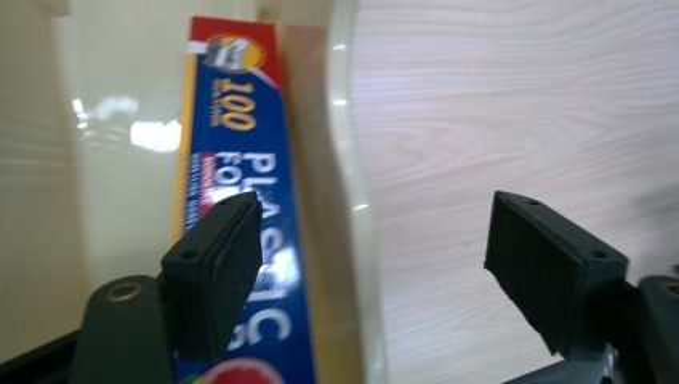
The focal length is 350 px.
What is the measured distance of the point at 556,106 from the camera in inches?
14.07

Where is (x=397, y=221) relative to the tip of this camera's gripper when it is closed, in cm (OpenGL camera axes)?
(4.2, -1.9, -19.7)

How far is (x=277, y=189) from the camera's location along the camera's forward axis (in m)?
0.161

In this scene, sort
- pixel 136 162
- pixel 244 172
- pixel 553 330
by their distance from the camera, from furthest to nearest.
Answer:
pixel 136 162 > pixel 244 172 > pixel 553 330

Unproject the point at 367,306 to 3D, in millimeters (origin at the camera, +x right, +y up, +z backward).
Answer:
(10, -43, -131)

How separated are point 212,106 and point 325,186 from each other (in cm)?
7.5

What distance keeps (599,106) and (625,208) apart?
122mm

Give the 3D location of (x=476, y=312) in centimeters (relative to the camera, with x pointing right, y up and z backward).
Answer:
(13.4, -11.8, -34.0)

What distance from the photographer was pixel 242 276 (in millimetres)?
86

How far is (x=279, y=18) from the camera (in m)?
0.209

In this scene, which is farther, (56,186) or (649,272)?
(649,272)

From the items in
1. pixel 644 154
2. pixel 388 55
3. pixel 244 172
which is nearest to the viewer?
pixel 244 172

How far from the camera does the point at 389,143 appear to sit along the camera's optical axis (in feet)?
1.001

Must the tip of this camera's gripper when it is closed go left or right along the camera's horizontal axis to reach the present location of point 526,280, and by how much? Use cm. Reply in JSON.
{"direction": "right", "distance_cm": 3.6}

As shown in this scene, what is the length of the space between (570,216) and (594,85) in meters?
0.144

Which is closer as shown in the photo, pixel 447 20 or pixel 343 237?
pixel 343 237

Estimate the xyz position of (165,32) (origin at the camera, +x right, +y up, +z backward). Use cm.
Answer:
(-12.4, 11.3, -24.5)

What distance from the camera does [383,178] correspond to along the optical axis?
0.305 m

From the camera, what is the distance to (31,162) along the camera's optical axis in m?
0.187

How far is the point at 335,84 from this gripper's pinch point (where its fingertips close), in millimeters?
61

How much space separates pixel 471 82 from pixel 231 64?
0.231 metres

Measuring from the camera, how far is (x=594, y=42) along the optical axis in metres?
0.369

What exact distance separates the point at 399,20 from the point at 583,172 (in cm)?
25.7

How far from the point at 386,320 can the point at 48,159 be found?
0.275 metres

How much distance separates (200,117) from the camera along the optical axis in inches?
6.66

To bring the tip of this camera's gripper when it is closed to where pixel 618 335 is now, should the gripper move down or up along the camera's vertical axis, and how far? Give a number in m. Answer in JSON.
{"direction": "down", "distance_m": 0.020}

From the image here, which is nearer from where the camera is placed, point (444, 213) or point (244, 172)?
point (244, 172)
